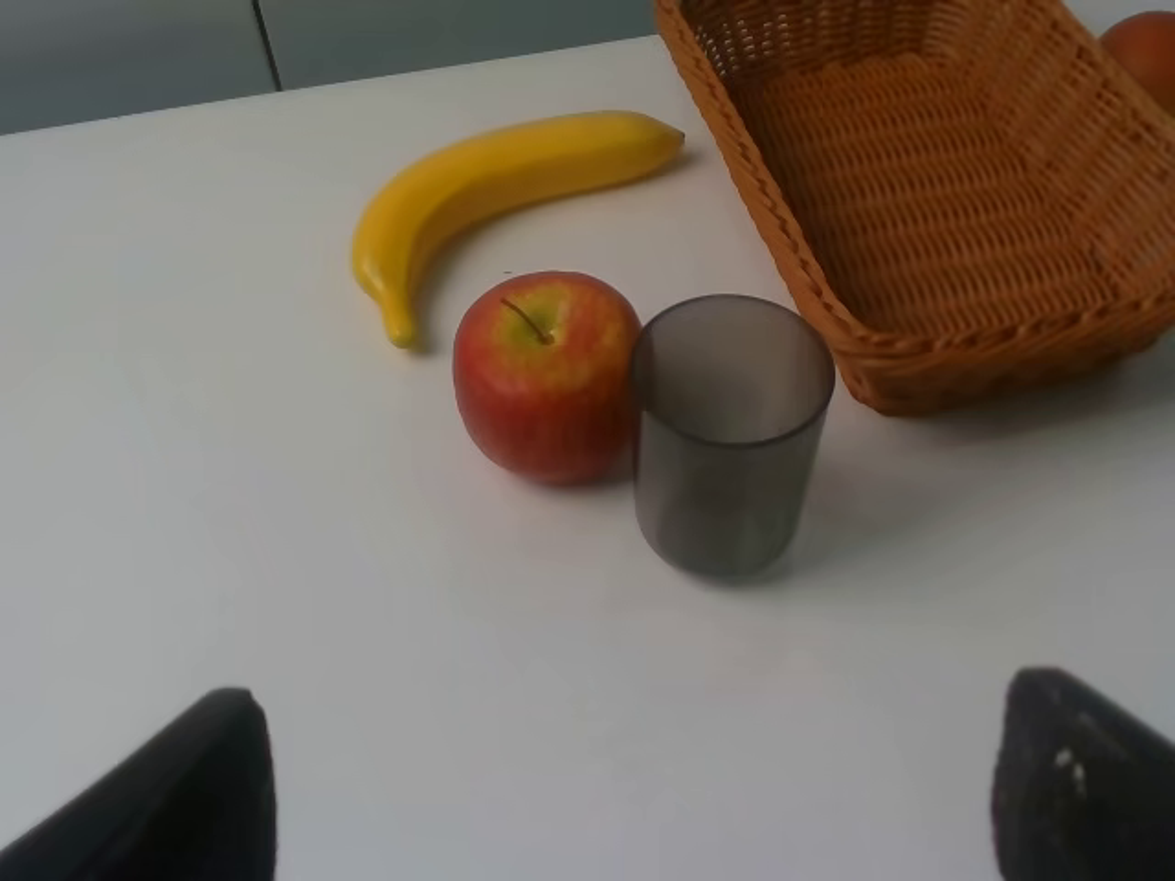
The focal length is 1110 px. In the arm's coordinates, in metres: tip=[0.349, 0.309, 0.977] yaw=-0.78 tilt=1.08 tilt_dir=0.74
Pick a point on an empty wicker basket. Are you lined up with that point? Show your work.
Empty wicker basket: pixel (990, 340)
Where the gripper would land if lowered straight down: below the image
Error right in the image: about 0.159 m
Error up in the image: about 0.236 m
Image right, in the arm's axes = (cos(yaw), sin(yaw)) = (cos(-0.78), sin(-0.78)) = (0.711, -0.703)
Image up, in the arm's axes = (-sin(yaw), cos(yaw)) = (0.703, 0.711)
Move = error right * image right + error up * image up = 0.159 * (0.711, -0.703) + 0.236 * (0.703, 0.711) = (0.279, 0.056) m
Goal = tip + move = (0.349, 0.309) + (0.279, 0.056) = (0.628, 0.365) m
Distance to move = sqrt(0.279^2 + 0.056^2) = 0.285 m
Lined up (within 0.02 m)? 0.285 >= 0.02, so no
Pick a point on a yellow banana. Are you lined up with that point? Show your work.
Yellow banana: pixel (496, 184)
Where the gripper would land if lowered straight down: below the image
Error right in the image: about -0.030 m
Error up in the image: about 0.386 m
Image right, in the arm's axes = (cos(yaw), sin(yaw)) = (cos(-0.78), sin(-0.78)) = (0.711, -0.703)
Image up, in the arm's axes = (-sin(yaw), cos(yaw)) = (0.703, 0.711)
Move = error right * image right + error up * image up = -0.030 * (0.711, -0.703) + 0.386 * (0.703, 0.711) = (0.250, 0.296) m
Goal = tip + move = (0.349, 0.309) + (0.250, 0.296) = (0.599, 0.605) m
Distance to move = sqrt(0.250^2 + 0.296^2) = 0.387 m
Lined up (within 0.02 m)? 0.387 >= 0.02, so no
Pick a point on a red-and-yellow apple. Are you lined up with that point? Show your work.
Red-and-yellow apple: pixel (544, 373)
Where the gripper would land if lowered straight down: below the image
Error right in the image: about -0.006 m
Error up in the image: about 0.225 m
Image right, in the arm's axes = (cos(yaw), sin(yaw)) = (cos(-0.78), sin(-0.78)) = (0.711, -0.703)
Image up, in the arm's axes = (-sin(yaw), cos(yaw)) = (0.703, 0.711)
Move = error right * image right + error up * image up = -0.006 * (0.711, -0.703) + 0.225 * (0.703, 0.711) = (0.154, 0.164) m
Goal = tip + move = (0.349, 0.309) + (0.154, 0.164) = (0.503, 0.473) m
Distance to move = sqrt(0.154^2 + 0.164^2) = 0.225 m
Lined up (within 0.02 m)? 0.225 >= 0.02, so no
